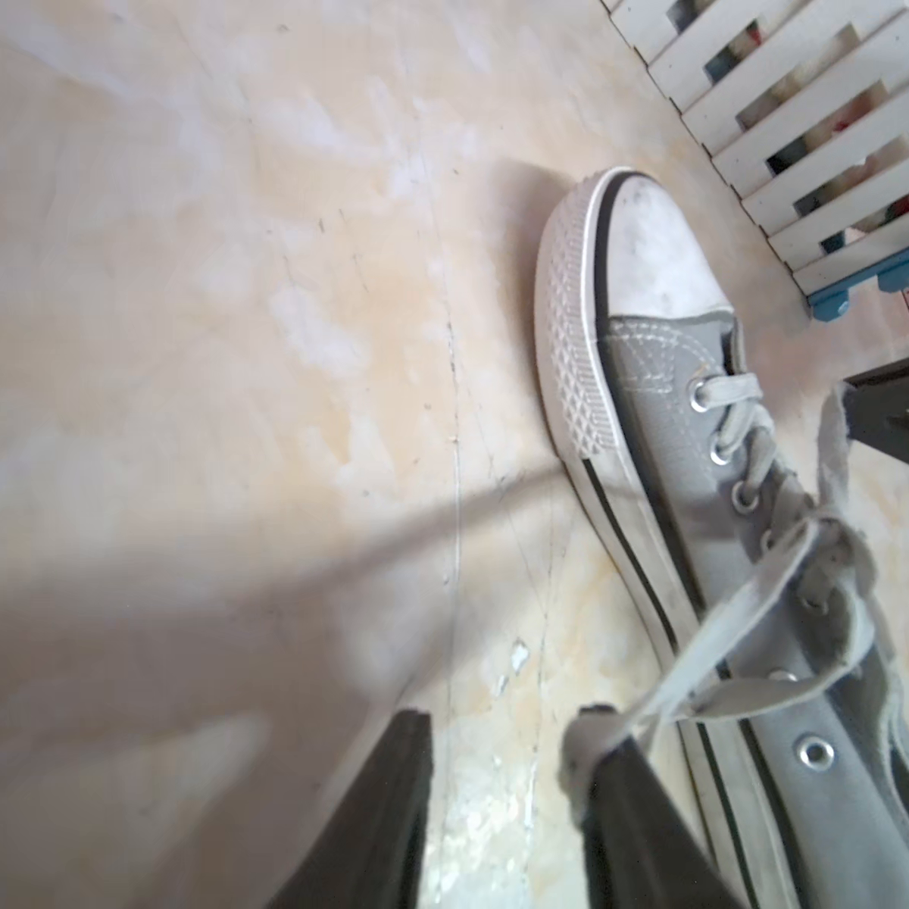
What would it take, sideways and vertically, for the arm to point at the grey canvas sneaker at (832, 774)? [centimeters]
right 8.8cm, then down 4.5cm
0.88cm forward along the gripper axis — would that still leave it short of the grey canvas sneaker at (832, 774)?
yes
